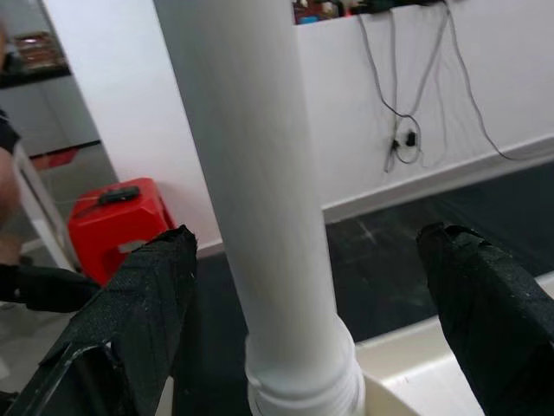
How far is the spot at pixel [453, 266] from where the picture was taken, in centimetres?
8.2 cm
I'd like the distance from the camera to the spot at pixel [460, 197]. Use centimetres.
39.5 cm
Range to the spot at pixel [177, 267], in centimetres?
8.6 cm
Find how much deeper the spot at pixel [148, 205] is than the spot at pixel [497, 339] in this image. Use centimetres.
97.8 cm
I need to know which of the spot at pixel [106, 309] and the spot at pixel [162, 237] is farther from the camera.
the spot at pixel [162, 237]
Now find how far the spot at pixel [177, 267] is from the spot at pixel [497, 339]. Use centimetres.
7.1 cm
